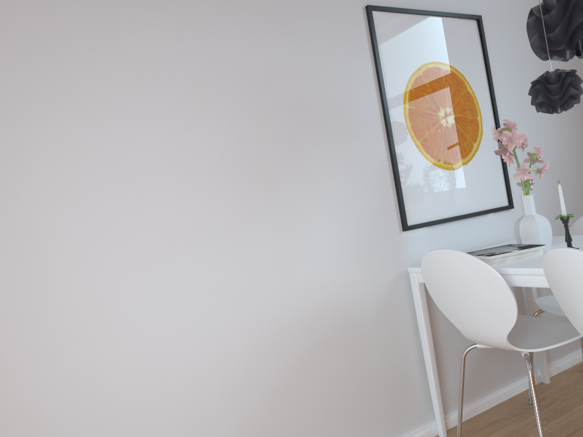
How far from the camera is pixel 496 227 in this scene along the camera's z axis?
104 inches

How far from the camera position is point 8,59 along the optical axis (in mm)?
1573

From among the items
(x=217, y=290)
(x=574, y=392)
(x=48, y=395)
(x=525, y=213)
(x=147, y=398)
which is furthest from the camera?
(x=574, y=392)

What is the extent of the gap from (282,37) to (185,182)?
29.9 inches

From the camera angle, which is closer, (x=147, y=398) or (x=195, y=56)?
(x=147, y=398)

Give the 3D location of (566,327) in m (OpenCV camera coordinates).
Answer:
(1.17, 0.46, 2.05)

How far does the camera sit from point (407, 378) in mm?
2253

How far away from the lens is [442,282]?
79.0 inches

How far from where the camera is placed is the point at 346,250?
7.05 ft

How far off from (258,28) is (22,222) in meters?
1.15

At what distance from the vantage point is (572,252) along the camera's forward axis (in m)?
1.42

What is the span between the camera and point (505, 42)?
2820 mm

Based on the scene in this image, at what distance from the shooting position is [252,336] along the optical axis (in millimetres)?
1897

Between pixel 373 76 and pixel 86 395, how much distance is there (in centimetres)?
175

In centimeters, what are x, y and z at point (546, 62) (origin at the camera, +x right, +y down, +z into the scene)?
(160, -89, 300)

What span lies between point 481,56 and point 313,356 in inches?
71.9

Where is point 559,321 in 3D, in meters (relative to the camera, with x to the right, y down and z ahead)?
(1.21, 0.47, 2.16)

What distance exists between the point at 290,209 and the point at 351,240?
1.09 feet

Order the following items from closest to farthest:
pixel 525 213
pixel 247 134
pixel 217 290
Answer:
pixel 217 290 < pixel 247 134 < pixel 525 213

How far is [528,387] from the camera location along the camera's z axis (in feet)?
8.59

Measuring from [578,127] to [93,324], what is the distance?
299 cm

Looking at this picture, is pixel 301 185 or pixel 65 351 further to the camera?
pixel 301 185
